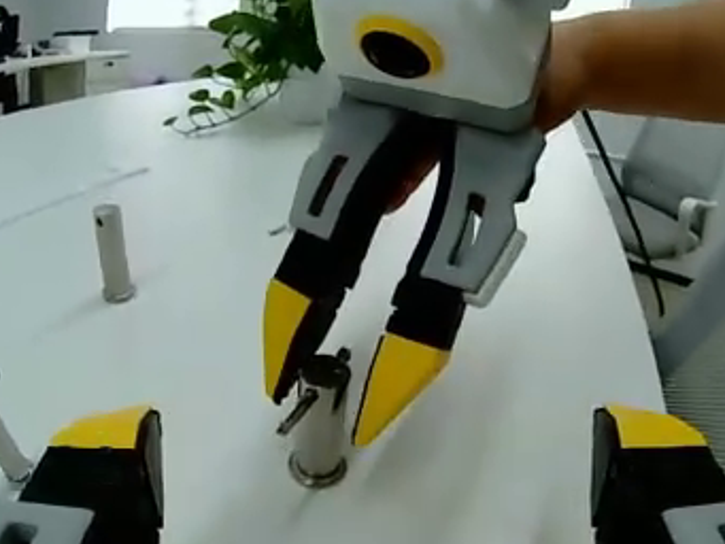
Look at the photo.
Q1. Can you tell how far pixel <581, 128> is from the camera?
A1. 200.5 centimetres

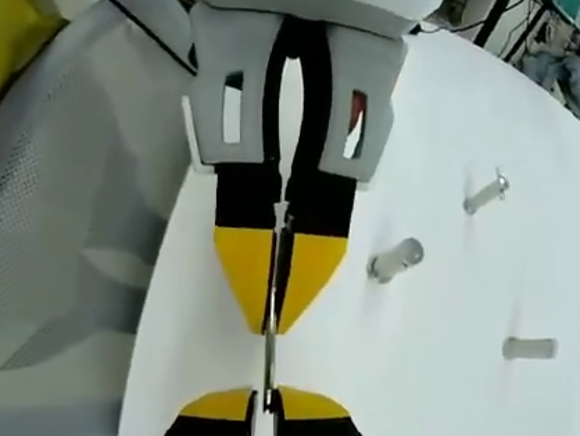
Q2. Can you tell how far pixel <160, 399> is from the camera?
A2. 19.4 centimetres

